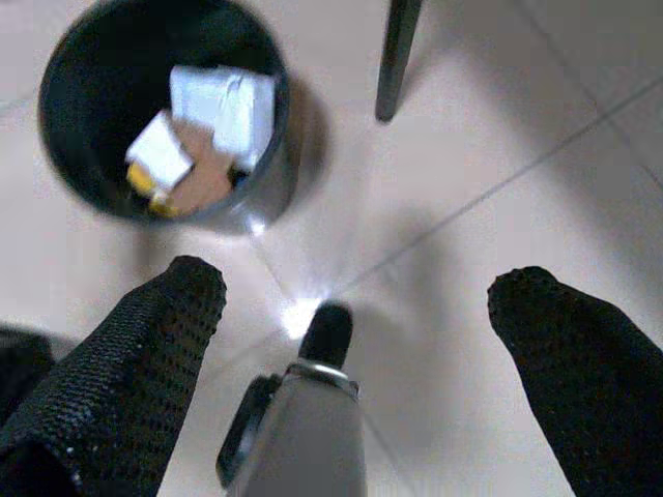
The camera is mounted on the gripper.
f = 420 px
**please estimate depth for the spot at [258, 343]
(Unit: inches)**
It's roughly 25.1 in from the lens.

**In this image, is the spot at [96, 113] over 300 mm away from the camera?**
Yep

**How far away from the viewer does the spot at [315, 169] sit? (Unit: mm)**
I'd estimate 652 mm.

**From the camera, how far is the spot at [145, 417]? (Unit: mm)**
Somewhere near 63 mm.

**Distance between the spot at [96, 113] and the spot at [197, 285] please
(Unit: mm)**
They're about 509 mm apart.

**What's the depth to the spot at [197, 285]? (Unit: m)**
Roughly 0.082 m from the viewpoint.

